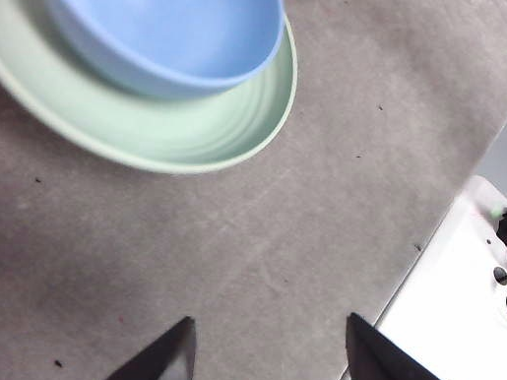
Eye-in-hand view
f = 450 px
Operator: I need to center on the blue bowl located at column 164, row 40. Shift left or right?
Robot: Left, as far as I can tell.
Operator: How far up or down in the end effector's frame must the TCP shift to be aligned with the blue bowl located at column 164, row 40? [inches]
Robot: Go 3.1 inches up.
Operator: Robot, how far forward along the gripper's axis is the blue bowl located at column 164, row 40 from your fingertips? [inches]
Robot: About 10.2 inches, forward only.
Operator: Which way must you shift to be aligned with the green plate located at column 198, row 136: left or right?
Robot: Left, no doubt.
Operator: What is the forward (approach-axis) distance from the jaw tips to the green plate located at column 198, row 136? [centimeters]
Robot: About 25.0 centimeters.
